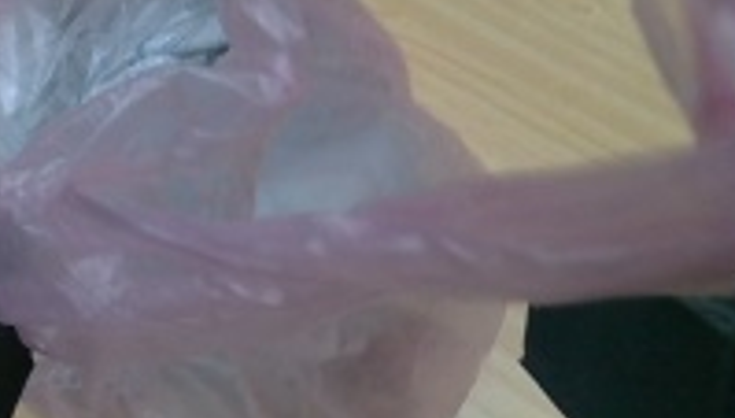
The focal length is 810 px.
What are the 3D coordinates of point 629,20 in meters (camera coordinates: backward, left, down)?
(-0.384, -0.114, -0.084)

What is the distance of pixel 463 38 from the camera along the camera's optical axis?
14.26 inches

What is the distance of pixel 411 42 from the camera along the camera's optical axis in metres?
0.357

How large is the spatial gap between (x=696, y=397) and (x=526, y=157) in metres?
0.245

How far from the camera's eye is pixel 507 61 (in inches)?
14.00

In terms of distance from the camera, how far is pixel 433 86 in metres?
0.340

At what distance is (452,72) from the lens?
34.7cm

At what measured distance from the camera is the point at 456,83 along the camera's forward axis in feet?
1.124

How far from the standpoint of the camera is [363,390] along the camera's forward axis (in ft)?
0.522

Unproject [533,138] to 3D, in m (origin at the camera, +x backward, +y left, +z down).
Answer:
(-0.328, -0.062, -0.027)

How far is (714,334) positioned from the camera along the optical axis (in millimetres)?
78

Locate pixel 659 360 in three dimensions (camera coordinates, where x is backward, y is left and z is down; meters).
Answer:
(-0.086, -0.028, 0.015)

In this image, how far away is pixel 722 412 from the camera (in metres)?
0.078
